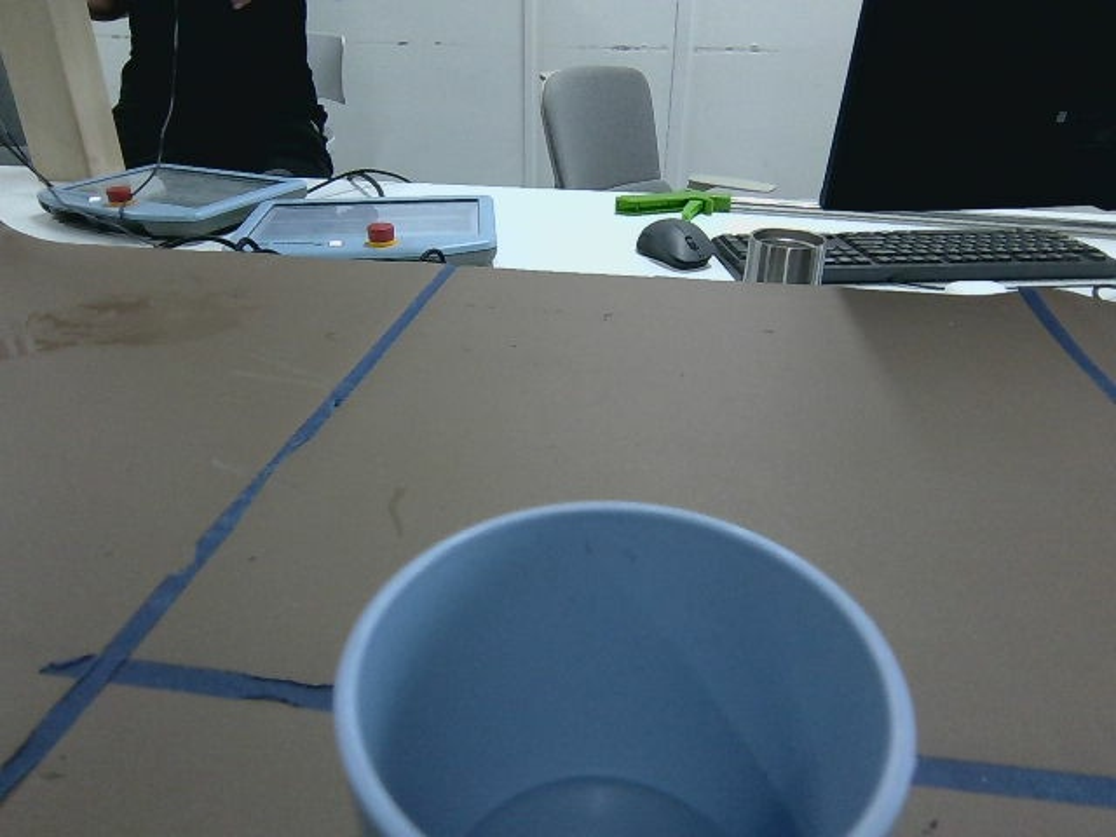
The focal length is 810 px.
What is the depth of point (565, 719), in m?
0.178
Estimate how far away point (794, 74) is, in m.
2.243
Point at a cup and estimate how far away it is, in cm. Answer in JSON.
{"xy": [691, 658], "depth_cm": 16.9}
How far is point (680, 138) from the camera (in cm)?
236.3
